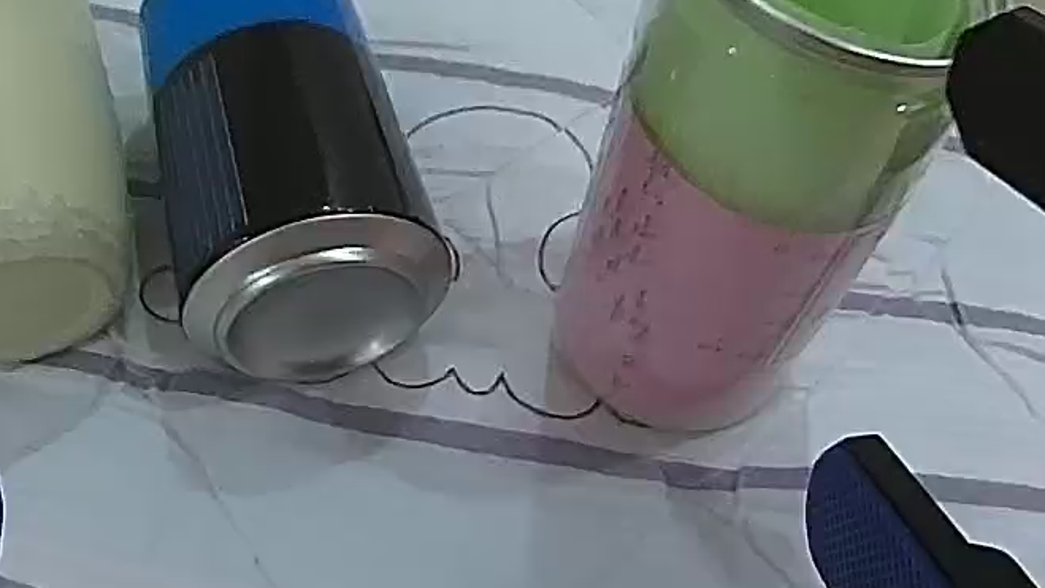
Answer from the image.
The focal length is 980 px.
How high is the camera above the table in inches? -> 8.7 inches
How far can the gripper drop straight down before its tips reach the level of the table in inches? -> 3.9 inches
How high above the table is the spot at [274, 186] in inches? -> 2.2 inches
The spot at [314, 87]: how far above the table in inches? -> 2.2 inches
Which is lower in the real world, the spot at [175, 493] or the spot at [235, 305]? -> the spot at [175, 493]
